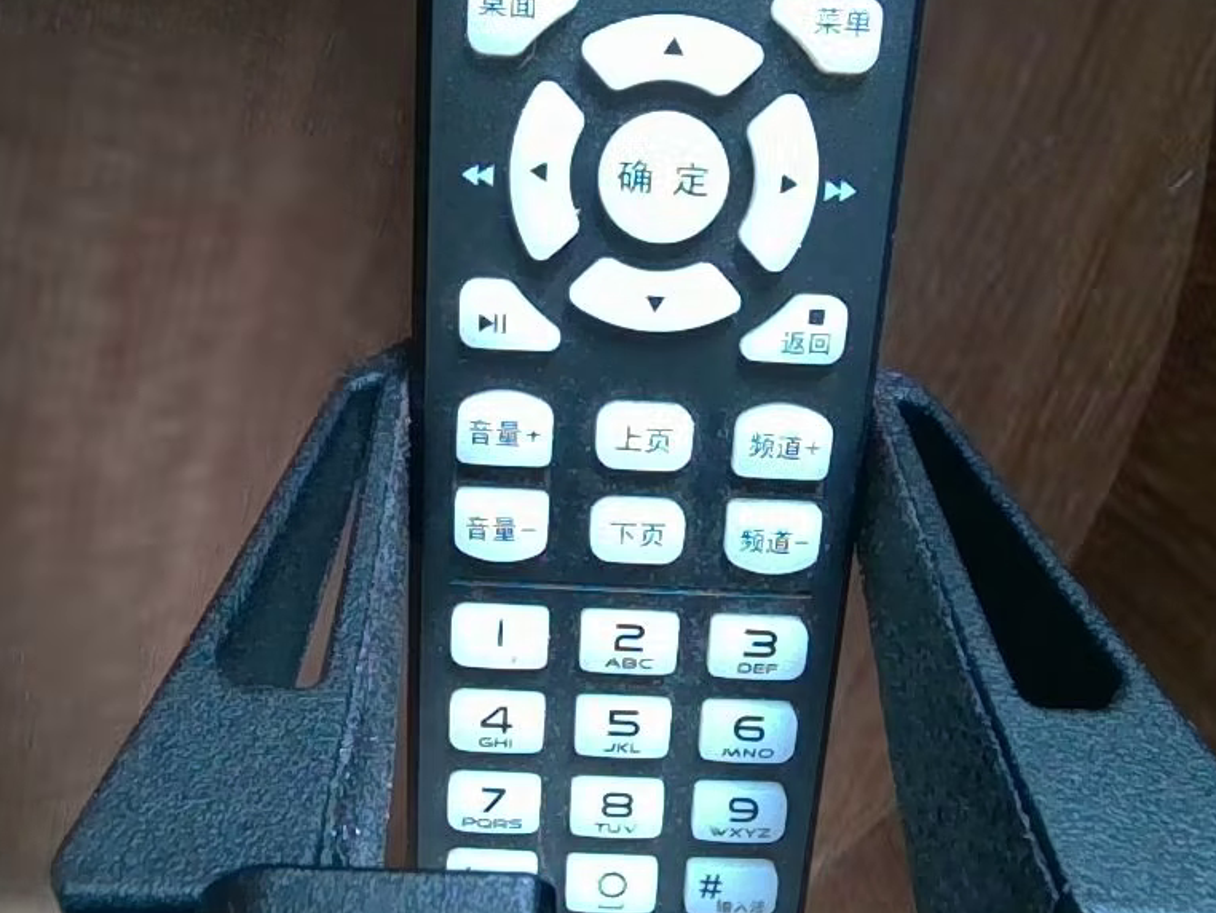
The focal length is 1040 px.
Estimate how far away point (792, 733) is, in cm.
11.9
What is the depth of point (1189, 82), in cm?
17.0
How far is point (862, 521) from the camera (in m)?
0.114
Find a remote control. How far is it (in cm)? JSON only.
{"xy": [667, 197], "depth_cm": 10.5}
